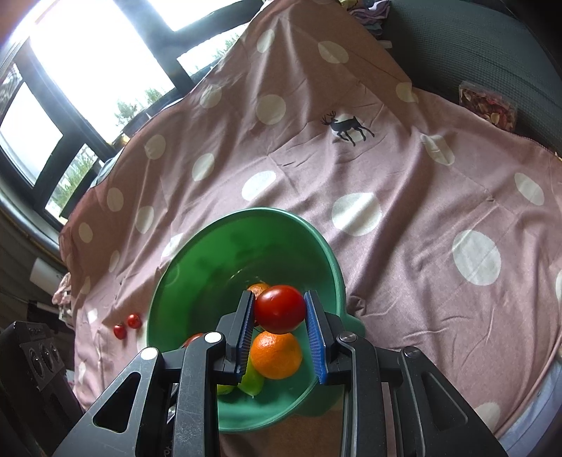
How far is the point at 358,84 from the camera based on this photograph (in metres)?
0.320

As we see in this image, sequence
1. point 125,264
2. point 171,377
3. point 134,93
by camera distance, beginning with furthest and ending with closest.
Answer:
point 134,93 > point 125,264 > point 171,377

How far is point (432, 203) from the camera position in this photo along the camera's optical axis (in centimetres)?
22.0

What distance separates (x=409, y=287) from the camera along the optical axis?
0.586ft

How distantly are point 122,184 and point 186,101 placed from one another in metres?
0.294

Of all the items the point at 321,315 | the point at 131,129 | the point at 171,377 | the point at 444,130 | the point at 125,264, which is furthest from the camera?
the point at 131,129

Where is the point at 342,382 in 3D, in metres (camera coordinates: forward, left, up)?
(0.067, -0.023, -0.053)

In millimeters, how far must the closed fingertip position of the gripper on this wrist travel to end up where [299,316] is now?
23

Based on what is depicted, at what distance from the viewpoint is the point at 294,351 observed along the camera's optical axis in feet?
0.546

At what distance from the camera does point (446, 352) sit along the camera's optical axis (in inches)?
5.13

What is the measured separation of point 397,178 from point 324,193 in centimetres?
10.8

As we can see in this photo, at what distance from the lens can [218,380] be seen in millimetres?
66

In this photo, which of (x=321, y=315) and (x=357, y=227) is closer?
(x=321, y=315)

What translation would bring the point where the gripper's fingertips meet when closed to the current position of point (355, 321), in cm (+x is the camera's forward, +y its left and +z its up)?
(-0.9, -4.5, -1.2)

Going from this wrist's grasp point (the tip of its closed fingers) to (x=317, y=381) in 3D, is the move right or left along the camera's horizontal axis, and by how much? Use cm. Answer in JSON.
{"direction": "right", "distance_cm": 2.0}

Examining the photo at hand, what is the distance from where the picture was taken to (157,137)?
463 mm

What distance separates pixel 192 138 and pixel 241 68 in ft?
0.711

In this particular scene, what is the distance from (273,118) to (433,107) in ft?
1.121

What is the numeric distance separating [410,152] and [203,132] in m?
0.447

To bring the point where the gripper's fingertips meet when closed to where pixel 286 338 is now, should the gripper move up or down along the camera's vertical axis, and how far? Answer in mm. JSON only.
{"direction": "down", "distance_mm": 46}

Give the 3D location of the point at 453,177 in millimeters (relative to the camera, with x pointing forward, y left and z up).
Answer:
(225, -247, 90)

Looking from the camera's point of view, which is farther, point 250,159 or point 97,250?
point 97,250

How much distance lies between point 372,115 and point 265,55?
0.923 feet

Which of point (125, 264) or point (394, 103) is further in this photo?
point (125, 264)

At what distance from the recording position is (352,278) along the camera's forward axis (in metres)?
0.207

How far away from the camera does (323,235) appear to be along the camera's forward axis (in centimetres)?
25.4

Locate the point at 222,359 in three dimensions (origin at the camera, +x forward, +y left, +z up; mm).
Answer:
(72, 22, -45)
